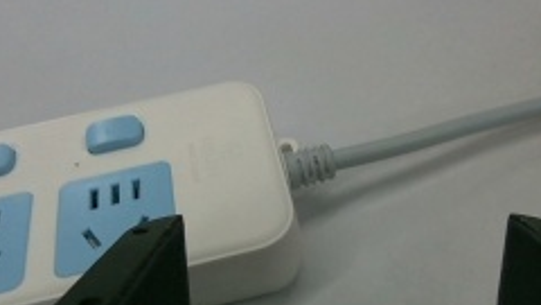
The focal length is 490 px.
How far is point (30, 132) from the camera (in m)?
0.164
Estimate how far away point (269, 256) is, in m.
0.138
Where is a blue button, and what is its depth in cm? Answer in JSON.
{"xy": [116, 134], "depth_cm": 15.7}
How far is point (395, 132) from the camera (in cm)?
19.4
